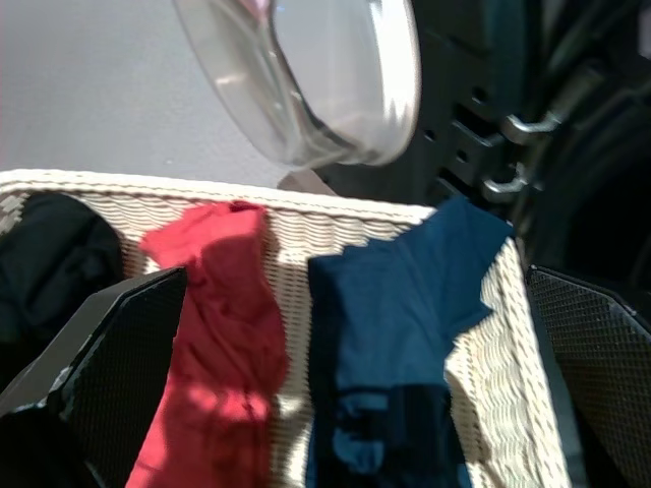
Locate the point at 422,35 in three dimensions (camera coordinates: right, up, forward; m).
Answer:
(0.061, 0.129, 0.245)

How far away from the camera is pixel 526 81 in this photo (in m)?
0.214

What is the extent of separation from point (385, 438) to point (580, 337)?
0.622 ft

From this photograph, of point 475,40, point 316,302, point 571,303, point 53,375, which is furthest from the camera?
point 316,302

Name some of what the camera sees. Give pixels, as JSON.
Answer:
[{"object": "basket", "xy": [296, 233]}, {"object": "coral-red garment", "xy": [219, 334]}, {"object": "navy garment", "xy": [392, 334]}, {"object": "glass door", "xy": [314, 81]}]

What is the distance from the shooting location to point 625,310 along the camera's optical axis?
7.3 centimetres

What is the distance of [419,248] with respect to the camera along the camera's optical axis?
28.0 centimetres

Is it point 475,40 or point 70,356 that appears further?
point 475,40

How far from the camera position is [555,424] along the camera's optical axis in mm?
252

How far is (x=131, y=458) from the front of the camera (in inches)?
3.00

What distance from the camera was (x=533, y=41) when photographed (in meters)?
0.199

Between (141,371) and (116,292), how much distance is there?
1.7 centimetres

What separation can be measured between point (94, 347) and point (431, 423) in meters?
0.223

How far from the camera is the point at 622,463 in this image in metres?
0.075

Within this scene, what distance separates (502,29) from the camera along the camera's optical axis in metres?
0.201

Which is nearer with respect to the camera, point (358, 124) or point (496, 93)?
point (496, 93)

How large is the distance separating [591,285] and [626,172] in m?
0.159

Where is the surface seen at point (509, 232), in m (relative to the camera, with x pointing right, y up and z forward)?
(0.131, 0.007, 0.281)
